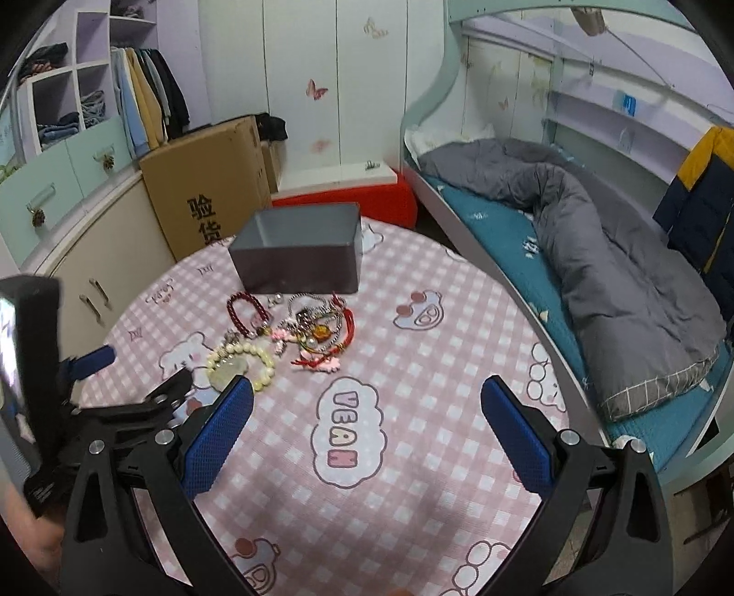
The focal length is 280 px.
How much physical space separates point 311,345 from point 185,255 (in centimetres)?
109.8

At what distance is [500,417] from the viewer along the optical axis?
89mm

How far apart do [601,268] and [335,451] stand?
0.735 meters

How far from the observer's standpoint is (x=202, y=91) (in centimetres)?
103.7

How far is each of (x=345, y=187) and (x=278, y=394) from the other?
1352mm

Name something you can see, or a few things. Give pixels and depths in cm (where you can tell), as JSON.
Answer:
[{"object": "red bench", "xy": [390, 197], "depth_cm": 145.5}, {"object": "jewelry", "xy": [317, 330], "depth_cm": 27.8}, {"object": "grey duvet", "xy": [620, 257]}, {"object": "box", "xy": [298, 250], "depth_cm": 28.4}, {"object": "pale bracelet", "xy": [241, 362]}]

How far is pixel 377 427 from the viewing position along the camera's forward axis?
0.214 meters

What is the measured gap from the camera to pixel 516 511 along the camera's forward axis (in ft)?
0.489

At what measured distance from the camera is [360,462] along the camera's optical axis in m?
0.194

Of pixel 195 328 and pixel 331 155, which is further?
pixel 331 155

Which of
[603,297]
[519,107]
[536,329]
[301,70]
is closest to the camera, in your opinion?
[603,297]

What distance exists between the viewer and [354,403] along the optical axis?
0.232 metres

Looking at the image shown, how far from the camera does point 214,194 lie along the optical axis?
0.908 meters

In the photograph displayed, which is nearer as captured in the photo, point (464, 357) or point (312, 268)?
point (464, 357)

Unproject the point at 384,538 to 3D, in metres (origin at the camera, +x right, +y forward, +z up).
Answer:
(0.013, 0.148, -0.171)

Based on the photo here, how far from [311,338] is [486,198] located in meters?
1.144

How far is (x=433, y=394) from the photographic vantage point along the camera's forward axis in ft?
0.766

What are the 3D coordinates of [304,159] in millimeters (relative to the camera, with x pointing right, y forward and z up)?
(-375, 1542, 844)
